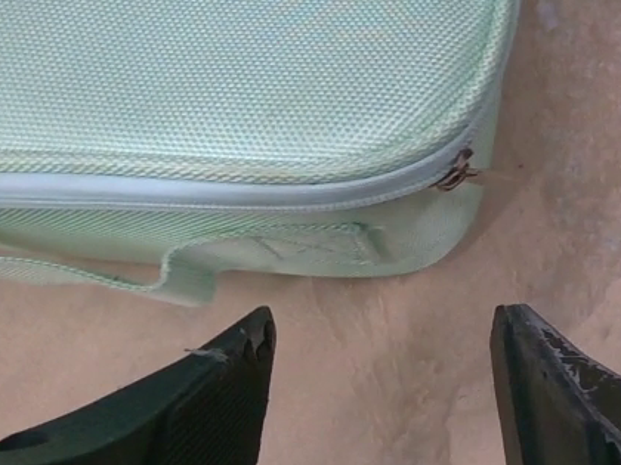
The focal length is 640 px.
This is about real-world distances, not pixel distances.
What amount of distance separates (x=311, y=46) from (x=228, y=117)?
0.087ft

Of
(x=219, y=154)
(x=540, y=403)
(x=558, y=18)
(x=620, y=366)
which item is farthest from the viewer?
(x=558, y=18)

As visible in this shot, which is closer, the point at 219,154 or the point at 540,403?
the point at 540,403

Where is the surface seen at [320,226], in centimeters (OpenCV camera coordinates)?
(0.3, -0.2, 16.8)

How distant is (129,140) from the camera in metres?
0.155

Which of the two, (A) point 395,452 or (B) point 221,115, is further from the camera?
(A) point 395,452

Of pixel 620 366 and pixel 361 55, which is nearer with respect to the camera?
pixel 361 55

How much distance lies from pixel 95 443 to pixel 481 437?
15.9cm

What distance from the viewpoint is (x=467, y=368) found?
216 millimetres

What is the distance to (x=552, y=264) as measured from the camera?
21.9cm

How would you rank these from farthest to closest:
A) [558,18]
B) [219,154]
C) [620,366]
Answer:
[558,18], [620,366], [219,154]

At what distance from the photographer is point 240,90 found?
15.4cm

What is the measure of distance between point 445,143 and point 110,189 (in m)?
0.076

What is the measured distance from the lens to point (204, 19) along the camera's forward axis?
16.6 cm

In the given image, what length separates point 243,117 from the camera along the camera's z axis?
0.151 metres

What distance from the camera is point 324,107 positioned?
5.79 inches

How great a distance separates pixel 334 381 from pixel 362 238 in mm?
67

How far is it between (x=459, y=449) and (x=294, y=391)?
6.0cm

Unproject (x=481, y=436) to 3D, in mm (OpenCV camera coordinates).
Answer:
(57, 69, 208)

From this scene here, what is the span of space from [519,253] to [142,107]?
0.450ft

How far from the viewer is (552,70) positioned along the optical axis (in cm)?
24.2

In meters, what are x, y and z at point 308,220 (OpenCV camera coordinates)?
(0.000, -0.003, 0.161)

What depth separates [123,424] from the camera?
0.289ft
